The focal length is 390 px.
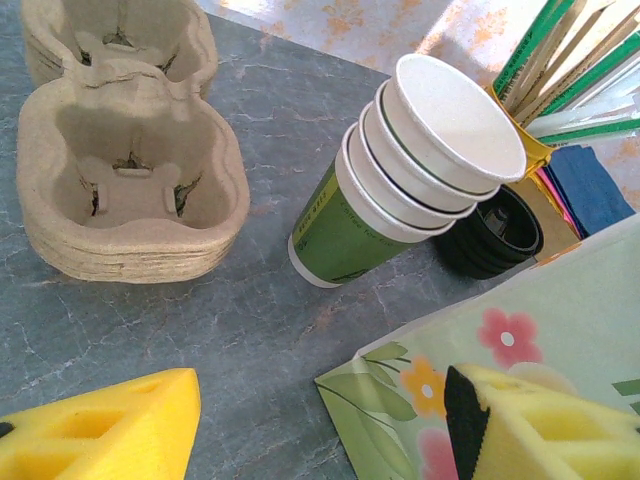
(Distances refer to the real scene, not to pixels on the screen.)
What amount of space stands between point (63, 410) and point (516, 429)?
7.8 centimetres

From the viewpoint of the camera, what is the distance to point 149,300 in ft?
0.795

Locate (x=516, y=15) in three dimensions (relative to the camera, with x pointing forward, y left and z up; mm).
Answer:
(546, -283, 316)

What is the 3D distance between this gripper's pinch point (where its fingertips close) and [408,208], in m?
0.137

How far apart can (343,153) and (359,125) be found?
1.8cm

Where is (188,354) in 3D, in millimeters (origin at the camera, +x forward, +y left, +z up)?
(238, 77, -69)

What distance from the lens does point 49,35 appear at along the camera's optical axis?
207mm

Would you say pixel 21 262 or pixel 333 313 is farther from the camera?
pixel 333 313

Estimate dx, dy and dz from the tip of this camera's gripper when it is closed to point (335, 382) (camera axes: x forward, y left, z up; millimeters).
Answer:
(153, -12, -54)

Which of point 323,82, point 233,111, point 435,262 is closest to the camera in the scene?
point 233,111

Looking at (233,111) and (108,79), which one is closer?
(108,79)

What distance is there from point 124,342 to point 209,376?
53 millimetres

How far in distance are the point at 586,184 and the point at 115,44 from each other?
1.829ft

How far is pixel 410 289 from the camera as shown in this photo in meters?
0.356

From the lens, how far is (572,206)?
1.449ft

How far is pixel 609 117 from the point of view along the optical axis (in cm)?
35.5

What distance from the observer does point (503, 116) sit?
0.756 feet

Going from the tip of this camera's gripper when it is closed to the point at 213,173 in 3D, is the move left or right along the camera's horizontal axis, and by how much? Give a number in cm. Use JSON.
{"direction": "left", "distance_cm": 5.8}

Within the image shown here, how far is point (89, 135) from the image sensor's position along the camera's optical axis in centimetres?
21.5

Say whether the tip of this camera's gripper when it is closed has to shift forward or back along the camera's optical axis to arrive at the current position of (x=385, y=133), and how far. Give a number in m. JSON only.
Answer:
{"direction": "forward", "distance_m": 0.102}

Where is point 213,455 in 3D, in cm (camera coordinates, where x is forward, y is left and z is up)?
(21.8, 5.7, -12.0)

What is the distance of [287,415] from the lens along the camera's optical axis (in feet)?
0.814

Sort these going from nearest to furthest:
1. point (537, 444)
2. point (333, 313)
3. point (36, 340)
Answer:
point (537, 444) < point (36, 340) < point (333, 313)

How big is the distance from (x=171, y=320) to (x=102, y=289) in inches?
1.73

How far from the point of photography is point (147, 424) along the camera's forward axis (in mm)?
70

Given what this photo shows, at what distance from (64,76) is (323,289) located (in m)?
0.213

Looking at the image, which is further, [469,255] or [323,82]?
[323,82]
